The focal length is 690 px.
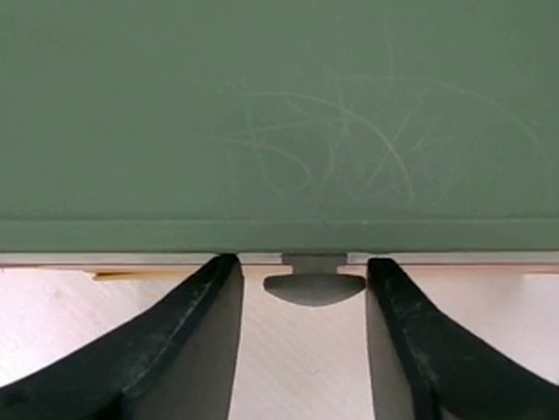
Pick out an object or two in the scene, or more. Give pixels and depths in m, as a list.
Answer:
- small knob [312, 285]: 0.142 m

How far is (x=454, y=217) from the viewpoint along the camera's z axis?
0.109 m

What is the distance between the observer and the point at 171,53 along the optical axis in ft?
0.380

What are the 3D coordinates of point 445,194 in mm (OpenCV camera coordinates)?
(27, -3, 109)

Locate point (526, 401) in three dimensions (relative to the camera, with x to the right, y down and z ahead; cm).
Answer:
(2.6, 2.0, 7.1)

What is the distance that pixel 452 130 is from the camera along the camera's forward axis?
0.362 ft

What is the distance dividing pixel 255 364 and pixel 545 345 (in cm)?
13.7

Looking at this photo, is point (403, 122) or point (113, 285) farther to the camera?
point (113, 285)

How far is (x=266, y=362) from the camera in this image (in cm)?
32.8

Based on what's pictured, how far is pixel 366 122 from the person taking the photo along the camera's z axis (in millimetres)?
111

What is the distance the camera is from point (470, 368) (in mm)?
84

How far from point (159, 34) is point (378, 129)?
0.132ft

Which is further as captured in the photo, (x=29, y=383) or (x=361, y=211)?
(x=361, y=211)

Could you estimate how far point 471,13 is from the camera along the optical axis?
0.370 ft

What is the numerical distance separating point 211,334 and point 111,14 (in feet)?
0.185

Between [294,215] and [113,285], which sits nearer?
[294,215]

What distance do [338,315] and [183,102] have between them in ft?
0.748

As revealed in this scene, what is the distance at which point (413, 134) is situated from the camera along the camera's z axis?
0.111 m
